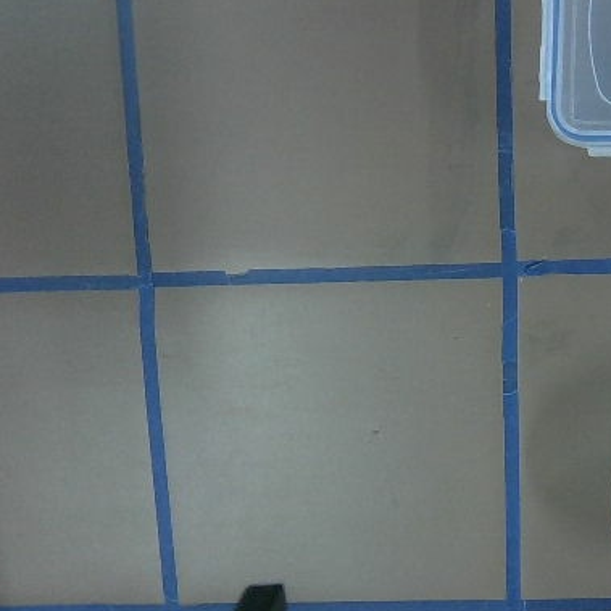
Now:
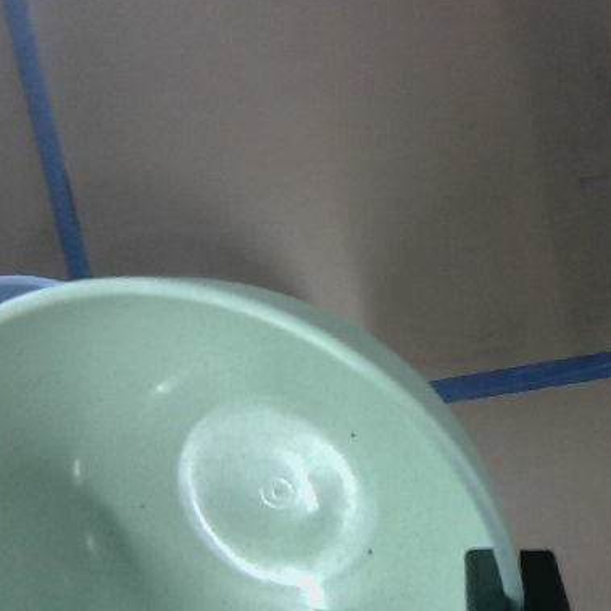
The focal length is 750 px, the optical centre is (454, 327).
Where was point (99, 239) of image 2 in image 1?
[153, 148]
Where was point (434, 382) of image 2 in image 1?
[349, 267]
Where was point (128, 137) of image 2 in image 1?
[183, 90]
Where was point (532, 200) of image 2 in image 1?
[421, 171]
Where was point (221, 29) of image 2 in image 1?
[254, 38]
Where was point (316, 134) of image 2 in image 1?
[302, 110]
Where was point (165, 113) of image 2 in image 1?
[210, 80]
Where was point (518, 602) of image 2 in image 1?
on the gripper
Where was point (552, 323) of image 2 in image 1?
[421, 242]
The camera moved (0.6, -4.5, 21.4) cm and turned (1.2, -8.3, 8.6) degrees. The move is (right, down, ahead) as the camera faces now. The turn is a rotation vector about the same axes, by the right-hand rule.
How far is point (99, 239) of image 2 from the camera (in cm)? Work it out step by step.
Same point in image 1: (153, 148)
Lens distortion: small
Without the rotation = (153, 148) rotated by (-1.2, 8.3, -8.6) degrees = (253, 209)
Disparity in x = 253 - 99 = 154 px
Pixels from centre = 253 - 454 = -201 px
Depth = (focal length * move right - pixels from centre * move ahead) / disparity = (750 * 0.6 - (-201) * 21.4) / 154 = (450 - (-4301.4)) / 154 = 4751.4 / 154 = 30.9 cm
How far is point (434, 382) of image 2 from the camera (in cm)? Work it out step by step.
Same point in image 1: (349, 267)
Lens distortion: small
Without the rotation = (349, 267) rotated by (-1.2, 8.3, -8.6) degrees = (451, 291)
Disparity in y = 291 - 382 = -91 px
Pixels from centre = 291 - 327 = -36 px
Depth = (focal length * move down - pixels from centre * move ahead) / disparity = (750 * (-4.5) - (-36) * 21.4) / (-91) = (-3375 - (-770.4)) / (-91) = -2604.6 / (-91) = 28.6 cm
